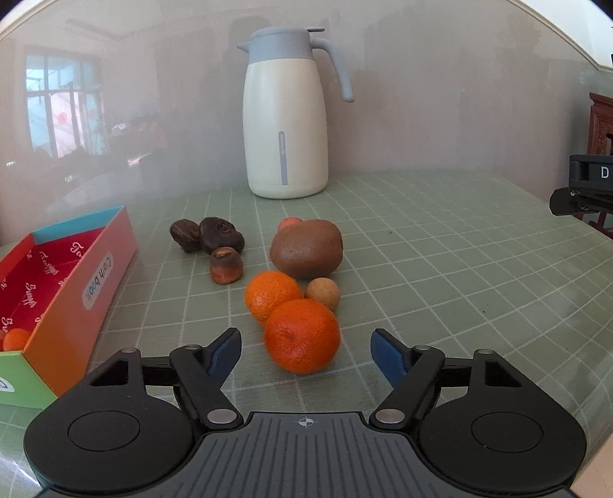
Query: From where the camera sits, does the point at x=287, y=89 lie nearer than the box at x=73, y=291? Answer yes or no.
Result: No.
Query: I want to know how far the point at x=451, y=374 is from the camera. Report lengths in meters.
Result: ~0.086 metres.
Query: Length of the straight line joining the box at x=73, y=291 and the point at x=451, y=374, in meters?
Result: ~0.231 metres.
Query: Along the viewing direction, how far away is the point at x=502, y=325, in meters?
Result: ~0.176 metres.
Query: From this vantage point, how far off is the point at x=175, y=318, in meters?
Result: ~0.205 metres.
Query: depth of the point at x=369, y=110 relative to the point at x=511, y=321, how much more
Report lengths in meters.
Result: ~0.307 metres.
